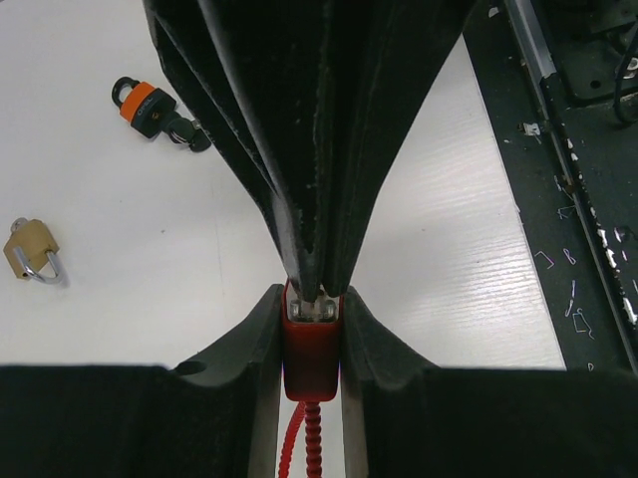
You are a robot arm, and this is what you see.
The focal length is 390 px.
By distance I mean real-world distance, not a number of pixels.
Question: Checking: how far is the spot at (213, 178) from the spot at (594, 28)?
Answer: 0.317 metres

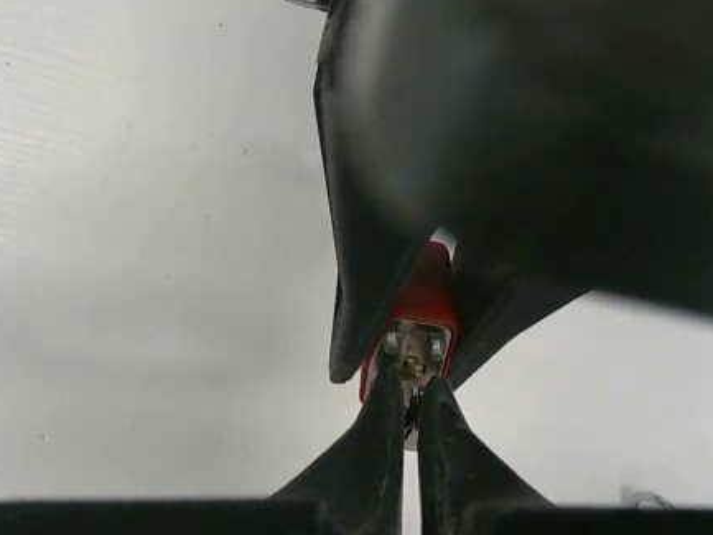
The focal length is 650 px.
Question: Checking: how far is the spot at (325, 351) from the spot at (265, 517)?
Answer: 0.278 metres

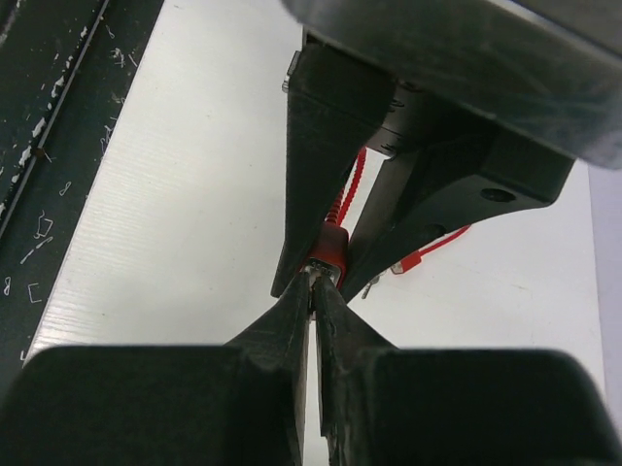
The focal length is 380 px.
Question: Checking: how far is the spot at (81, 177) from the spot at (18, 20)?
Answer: 0.122 metres

